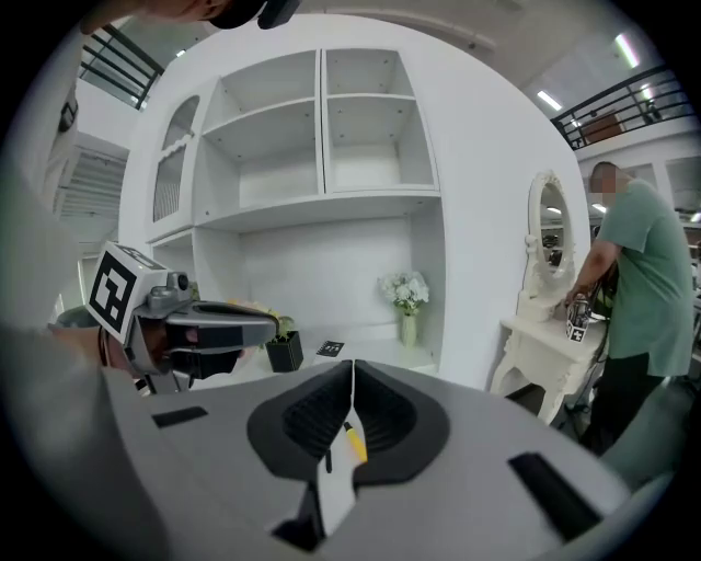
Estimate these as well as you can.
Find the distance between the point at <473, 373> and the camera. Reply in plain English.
From where the picture was taken, the point at <473, 373> is about 0.748m away.
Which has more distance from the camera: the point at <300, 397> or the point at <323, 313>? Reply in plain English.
Depth comparison of the point at <323, 313> and the point at <300, 397>: the farther is the point at <323, 313>.
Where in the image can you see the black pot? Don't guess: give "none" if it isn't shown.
<284, 353>
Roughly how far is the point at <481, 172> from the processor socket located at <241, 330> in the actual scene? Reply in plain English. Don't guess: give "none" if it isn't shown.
none
